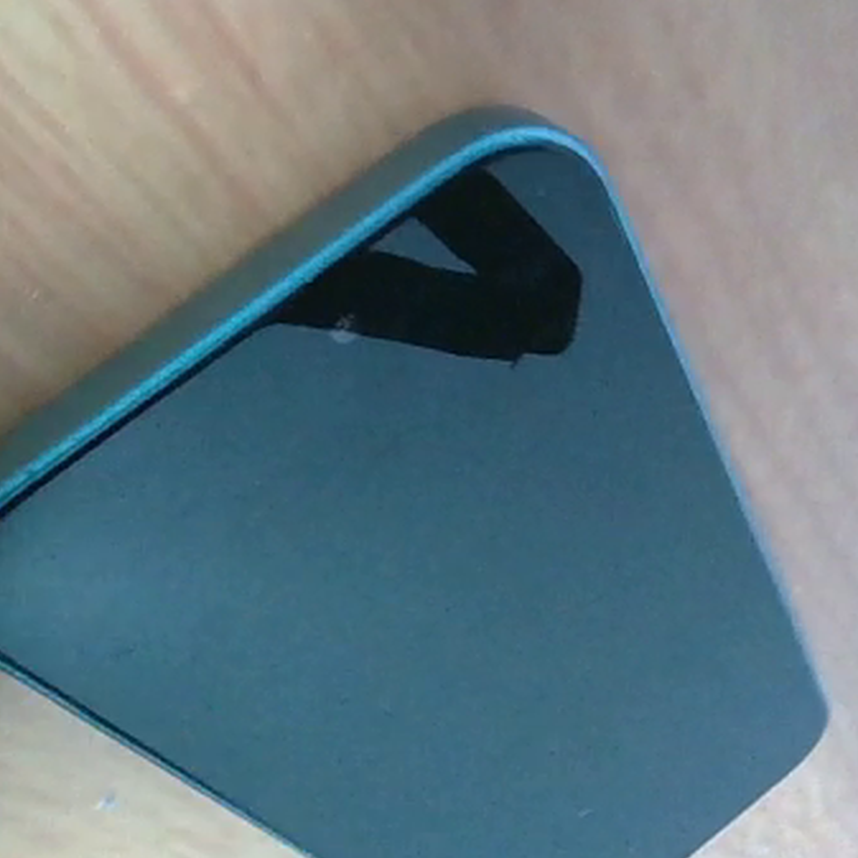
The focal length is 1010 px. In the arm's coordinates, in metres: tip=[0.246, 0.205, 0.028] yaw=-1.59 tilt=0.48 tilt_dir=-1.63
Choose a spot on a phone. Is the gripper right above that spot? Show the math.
Phone: at (385, 546)
Spot straight below the gripper: (377, 546)
Gap right in the image ≈ 0.001 m
Gap up in the image ≈ 0.000 m
Image right, in the arm's axes = (cos(yaw), sin(yaw)) = (cos(-1.59), sin(-1.59)) = (-0.019, -1.000)
Image up, in the arm's axes = (-sin(yaw), cos(yaw)) = (1.000, -0.019)
Move = gap right * image right + gap up * image up = 0.001 * (-0.019, -1.000) + 0.000 * (1.000, -0.019) = (0.000, -0.001) m
New position = tip + move = (0.246, 0.205) + (0.000, -0.001) = (0.246, 0.204) m
Length of the move = sqrt(0.000^2 + (-0.001)^2) = 0.001 m
Lined up (within 0.02 m)? 0.001 < 0.02, so yes
